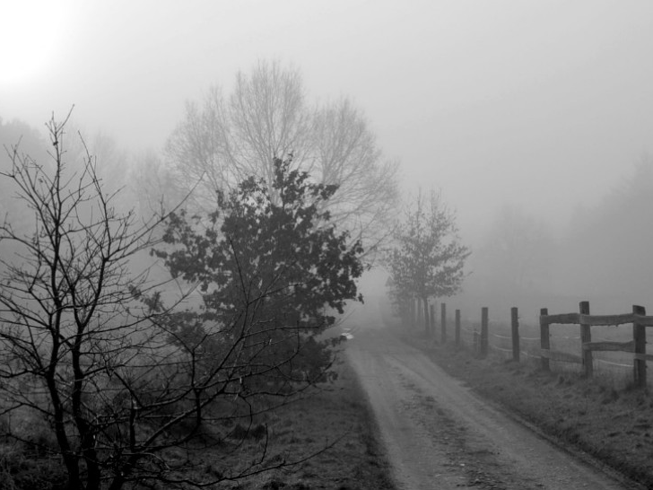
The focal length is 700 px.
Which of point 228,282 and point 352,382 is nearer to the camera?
point 228,282

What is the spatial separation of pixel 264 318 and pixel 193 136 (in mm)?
20659

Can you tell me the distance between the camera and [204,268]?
47.9ft

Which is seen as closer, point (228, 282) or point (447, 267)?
point (228, 282)

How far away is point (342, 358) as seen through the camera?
2256 cm

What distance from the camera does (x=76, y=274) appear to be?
4605 mm

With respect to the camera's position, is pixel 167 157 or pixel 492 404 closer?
pixel 492 404

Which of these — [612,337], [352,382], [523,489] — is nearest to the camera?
[523,489]

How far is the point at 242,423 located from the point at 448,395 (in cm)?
610

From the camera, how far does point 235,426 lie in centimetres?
1089

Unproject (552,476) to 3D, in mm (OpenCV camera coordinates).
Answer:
(2787, 2853, 8577)

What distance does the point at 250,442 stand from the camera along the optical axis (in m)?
10.4

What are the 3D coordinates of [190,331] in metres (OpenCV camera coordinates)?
(-2.44, 1.56, 12.55)

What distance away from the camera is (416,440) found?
11128 mm

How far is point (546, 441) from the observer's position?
10.6 meters

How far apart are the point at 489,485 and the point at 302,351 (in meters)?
6.82

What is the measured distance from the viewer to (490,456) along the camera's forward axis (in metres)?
9.76

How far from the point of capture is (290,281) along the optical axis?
1387 centimetres

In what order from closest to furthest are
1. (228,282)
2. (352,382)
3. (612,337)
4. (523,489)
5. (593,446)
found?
(523,489) → (593,446) → (228,282) → (352,382) → (612,337)

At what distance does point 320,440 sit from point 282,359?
11.4ft

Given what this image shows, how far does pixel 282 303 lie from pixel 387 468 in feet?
17.5

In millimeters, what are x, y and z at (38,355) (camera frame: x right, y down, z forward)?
(-1800, 691, 4364)

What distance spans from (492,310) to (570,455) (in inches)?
2325
